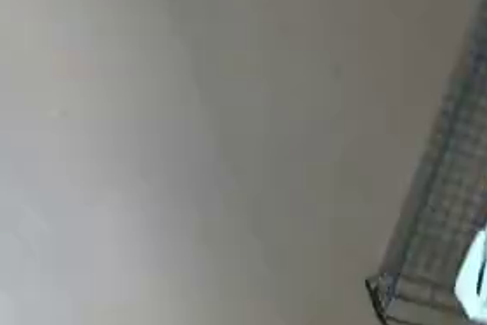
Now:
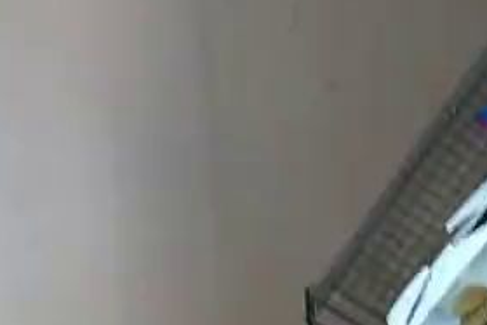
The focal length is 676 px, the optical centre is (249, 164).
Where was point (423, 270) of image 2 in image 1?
[479, 234]
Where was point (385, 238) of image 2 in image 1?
[432, 212]
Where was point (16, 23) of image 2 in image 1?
[5, 98]
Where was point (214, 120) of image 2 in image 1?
[230, 141]
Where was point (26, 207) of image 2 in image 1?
[67, 276]
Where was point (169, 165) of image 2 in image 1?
[197, 198]
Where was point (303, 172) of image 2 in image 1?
[333, 169]
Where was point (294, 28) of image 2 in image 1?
[286, 28]
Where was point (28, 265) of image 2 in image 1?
out of view
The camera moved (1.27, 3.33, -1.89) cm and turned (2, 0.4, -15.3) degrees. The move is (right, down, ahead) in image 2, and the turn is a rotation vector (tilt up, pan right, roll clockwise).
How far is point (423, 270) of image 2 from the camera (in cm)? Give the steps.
Same point in image 1: (479, 234)
Lens distortion: small
With the camera's turn undone = (479, 234) rotated by (-2, -0.4, 15.3) degrees = (445, 315)
Shift in y = 315 - 270 = 45 px
Pixels from centre = 315 - 164 = 151 px
Depth = (focal length * move down - pixels from centre * move ahead) / shift = (676 * 3.33 - 151 * (-1.89)) / 45 = (2251.08 - (-285.39)) / 45 = 2536.47 / 45 = 56.4 cm
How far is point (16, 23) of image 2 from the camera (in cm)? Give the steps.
Same point in image 1: (5, 98)
Lens distortion: small
With the camera's turn undone = (5, 98) rotated by (-2, -0.4, 15.3) degrees = (24, 59)
Shift in y = 59 - 23 = 36 px
Pixels from centre = 59 - 164 = -105 px
Depth = (focal length * move down - pixels from centre * move ahead) / shift = (676 * 3.33 - (-105) * (-1.89)) / 36 = (2251.08 - 198.45) / 36 = 2052.63 / 36 = 57.0 cm
